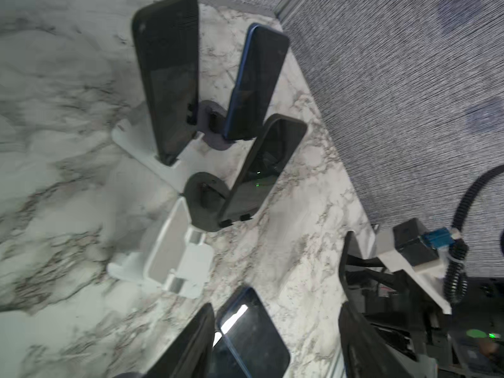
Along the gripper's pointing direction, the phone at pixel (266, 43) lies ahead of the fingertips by 25cm.
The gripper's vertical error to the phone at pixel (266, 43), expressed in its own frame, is 13cm up.
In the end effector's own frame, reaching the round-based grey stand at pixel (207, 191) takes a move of 10cm left, 5cm down and 23cm forward.
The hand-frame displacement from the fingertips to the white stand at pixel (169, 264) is 10cm left, 6cm down and 9cm forward.
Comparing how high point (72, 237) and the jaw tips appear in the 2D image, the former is higher.
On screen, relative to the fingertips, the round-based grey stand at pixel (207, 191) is higher.
